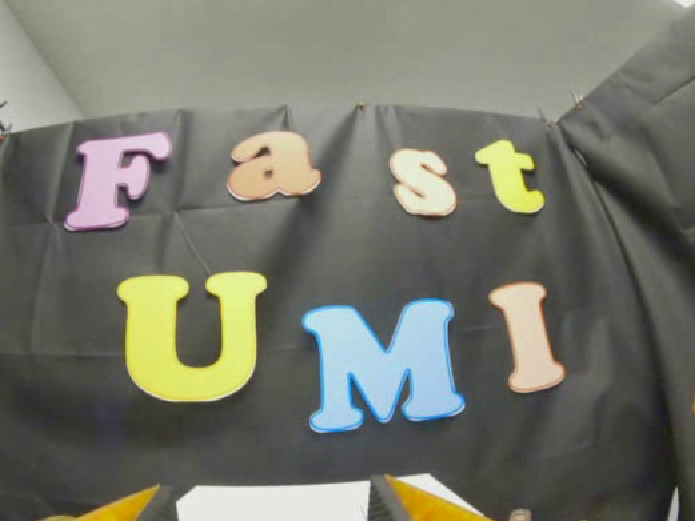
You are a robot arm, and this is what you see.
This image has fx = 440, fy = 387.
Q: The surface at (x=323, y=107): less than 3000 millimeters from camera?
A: Yes
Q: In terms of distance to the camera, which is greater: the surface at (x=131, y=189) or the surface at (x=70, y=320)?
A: That would be the surface at (x=131, y=189).
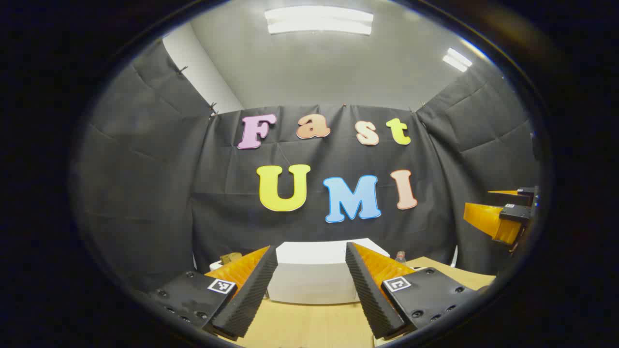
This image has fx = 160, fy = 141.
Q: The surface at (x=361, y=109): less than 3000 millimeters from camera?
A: Yes
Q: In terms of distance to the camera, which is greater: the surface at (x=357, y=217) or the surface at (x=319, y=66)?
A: That would be the surface at (x=319, y=66).
